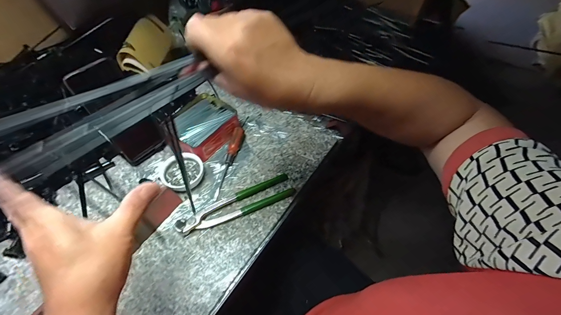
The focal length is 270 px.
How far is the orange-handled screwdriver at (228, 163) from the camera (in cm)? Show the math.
Edge pixels: (242, 127), (214, 199)
True size parallel to the image plane ~ 14.3 cm
Size in pixels = sqrt((242 - 214)**2 + (199 - 127)**2) = 77 px
Depth = focal length * true size / size in pixels = 270 * 14.3 / 77 = 50.1 cm
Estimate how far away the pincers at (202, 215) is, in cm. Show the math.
Edge pixels: (175, 227), (288, 179)
True size parallel to the image plane ~ 20.5 cm
Size in pixels = sqrt((288 - 175)**2 + (227 - 179)**2) = 123 px
Depth = focal length * true size / size in pixels = 270 * 20.5 / 123 = 45.0 cm
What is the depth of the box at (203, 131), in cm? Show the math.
Edge pixels: (182, 151), (234, 108)
True size parallel to the image plane ~ 13.2 cm
Size in pixels = sqrt((234 - 182)**2 + (151 - 108)**2) = 67 px
Depth = focal length * true size / size in pixels = 270 * 13.2 / 67 = 53.2 cm
